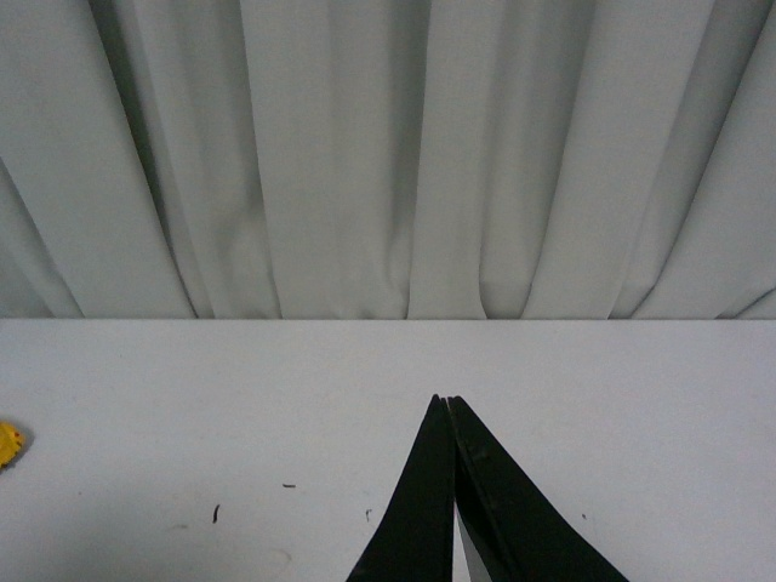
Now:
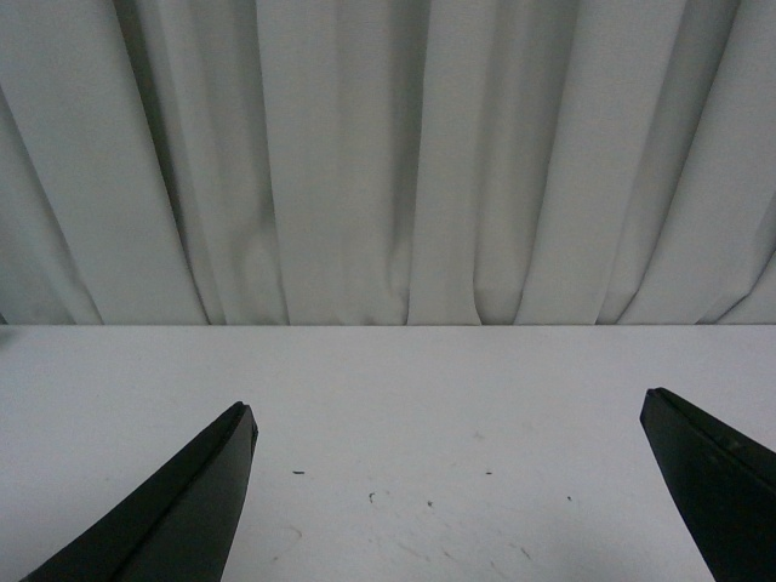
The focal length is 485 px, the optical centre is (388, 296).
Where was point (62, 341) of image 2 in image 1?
[39, 336]
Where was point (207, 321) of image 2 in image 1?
[194, 314]
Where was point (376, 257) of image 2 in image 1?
[374, 248]
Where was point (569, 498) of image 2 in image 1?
[583, 517]
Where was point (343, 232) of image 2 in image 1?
[338, 220]
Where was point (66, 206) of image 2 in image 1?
[34, 192]
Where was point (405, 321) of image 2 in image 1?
[405, 315]
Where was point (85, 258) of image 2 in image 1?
[59, 249]
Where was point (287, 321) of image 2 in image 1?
[280, 315]
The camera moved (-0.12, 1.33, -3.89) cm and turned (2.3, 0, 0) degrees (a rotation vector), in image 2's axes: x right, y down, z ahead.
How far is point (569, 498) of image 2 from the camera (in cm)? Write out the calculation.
Same point in image 1: (583, 517)
Lens distortion: small
Without the rotation = (583, 517) rotated by (-2.3, 0, 0) degrees = (587, 541)
Parallax in y = 541 - 498 = 43 px
Pixels from centre = 541 - 296 = 245 px
Depth = (focal length * move down - pixels from centre * move ahead) / parallax = (485 * 1.33 - 245 * (-3.89)) / 43 = (645.05 - (-953.05)) / 43 = 1598.1 / 43 = 37.2 cm
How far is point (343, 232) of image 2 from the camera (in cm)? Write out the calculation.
Same point in image 1: (338, 220)
Lens distortion: small
Without the rotation = (338, 220) rotated by (-2.3, 0, 0) degrees = (338, 240)
Parallax in y = 240 - 232 = 8 px, too small to triangulate
Depth ~ 50.7 cm
